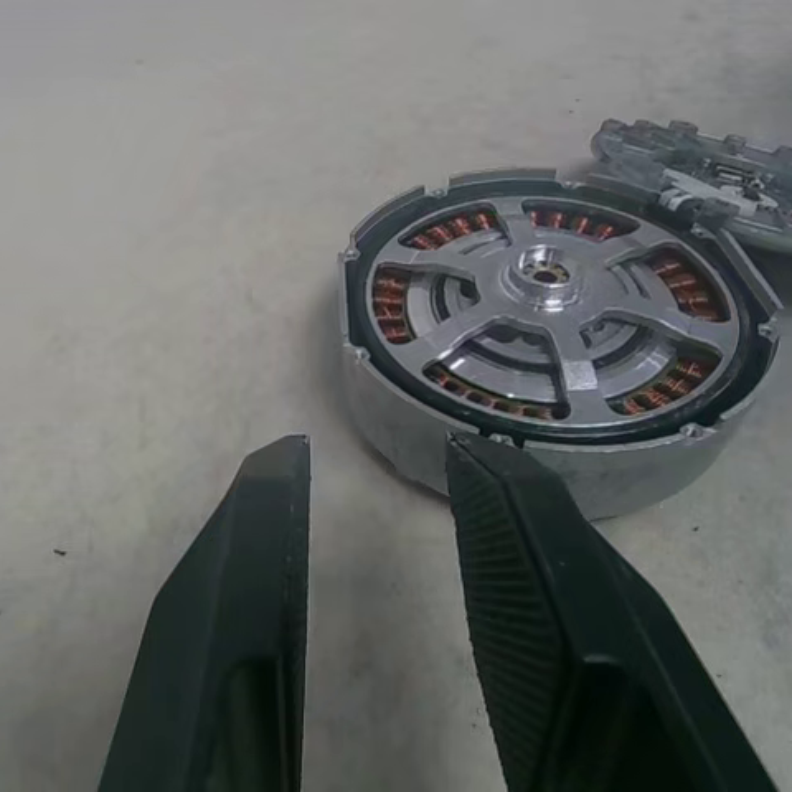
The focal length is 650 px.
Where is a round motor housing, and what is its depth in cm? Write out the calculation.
Position in the image: (571, 322)
Endpoints: (342, 304), (763, 377)
Apparent span = √((763 − 342)² + (377 − 304)²) = 427 px
Physical span ≈ 7.6 cm
Depth = focal length × physical span / apparent span = 650 × 7.6 / 427 = 11.6 cm
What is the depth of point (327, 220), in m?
0.178
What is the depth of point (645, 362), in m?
0.115
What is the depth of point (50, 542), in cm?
12.1
